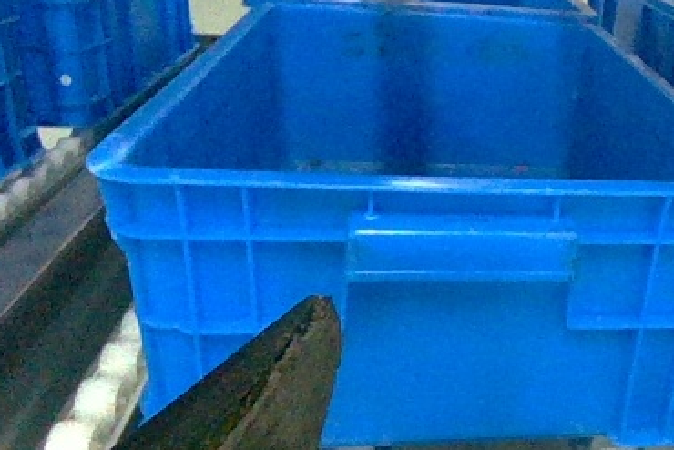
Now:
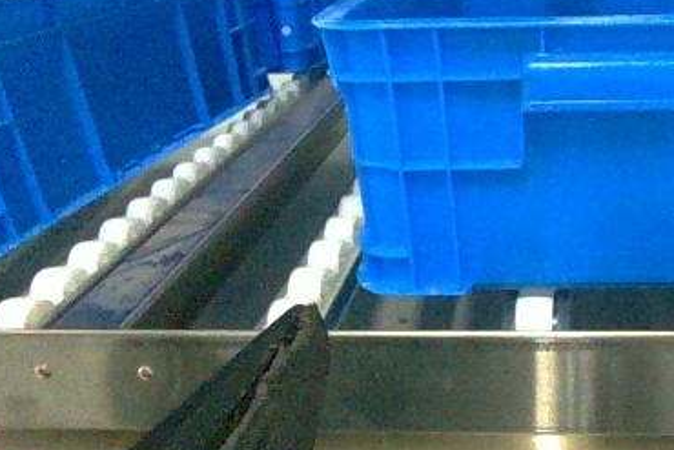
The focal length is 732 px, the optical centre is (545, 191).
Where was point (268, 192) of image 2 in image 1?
[28, 307]
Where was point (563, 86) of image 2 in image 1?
[393, 255]
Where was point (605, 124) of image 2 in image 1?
[438, 288]
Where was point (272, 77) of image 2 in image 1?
[45, 133]
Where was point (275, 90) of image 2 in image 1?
[48, 150]
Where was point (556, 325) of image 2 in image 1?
out of view
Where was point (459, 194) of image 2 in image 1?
hidden
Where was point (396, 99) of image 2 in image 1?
[193, 258]
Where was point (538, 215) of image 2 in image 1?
[359, 377]
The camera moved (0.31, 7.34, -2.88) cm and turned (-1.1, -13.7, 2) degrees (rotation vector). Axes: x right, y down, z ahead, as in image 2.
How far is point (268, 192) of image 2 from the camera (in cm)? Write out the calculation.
Same point in image 1: (28, 307)
Lens distortion: small
Corrected for the turn = (28, 307) rotated by (1.1, 13.7, -2) degrees = (261, 292)
Shift in y = 292 - 192 = 100 px
Pixels from centre = 292 - 191 = 101 px
Depth = (focal length * move down - pixels from centre * move ahead) / shift = (732 * 7.34 - 101 * (-2.88)) / 100 = (5372.88 - (-290.88)) / 100 = 5663.76 / 100 = 56.6 cm
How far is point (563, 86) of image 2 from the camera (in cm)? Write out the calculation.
Same point in image 1: (393, 255)
Lens distortion: small
Corrected for the turn = (393, 255) rotated by (1.1, 13.7, -2) degrees = (572, 242)
Shift in y = 242 - 86 = 156 px
Pixels from centre = 242 - 191 = 51 px
Depth = (focal length * move down - pixels from centre * move ahead) / shift = (732 * 7.34 - 51 * (-2.88)) / 156 = (5372.88 - (-146.88)) / 156 = 5519.76 / 156 = 35.4 cm
